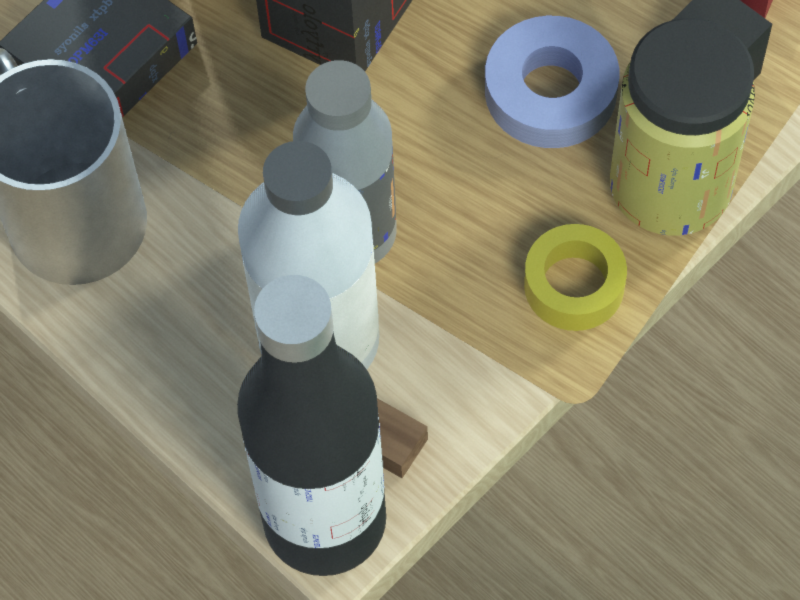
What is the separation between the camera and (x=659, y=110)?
3.322 ft

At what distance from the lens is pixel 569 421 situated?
2.069 metres

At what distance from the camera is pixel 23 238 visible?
1.073 meters

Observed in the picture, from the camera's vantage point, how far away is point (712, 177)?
1.057 m

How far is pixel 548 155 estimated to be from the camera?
1.135 meters

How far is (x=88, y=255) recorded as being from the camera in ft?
3.552

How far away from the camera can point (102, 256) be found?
109.0 cm

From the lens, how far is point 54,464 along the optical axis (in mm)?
2061

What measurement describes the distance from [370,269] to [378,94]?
17.7 cm

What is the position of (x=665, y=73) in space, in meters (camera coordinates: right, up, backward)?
(0.125, 0.107, -1.020)

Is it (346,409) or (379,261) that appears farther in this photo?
(379,261)

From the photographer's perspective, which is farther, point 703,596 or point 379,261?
point 703,596

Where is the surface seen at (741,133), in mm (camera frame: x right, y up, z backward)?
(164, 80, -1038)

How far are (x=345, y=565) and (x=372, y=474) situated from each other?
8.5 centimetres

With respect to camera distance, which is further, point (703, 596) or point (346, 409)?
point (703, 596)

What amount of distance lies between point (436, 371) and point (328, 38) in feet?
0.616

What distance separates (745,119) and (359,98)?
187 mm
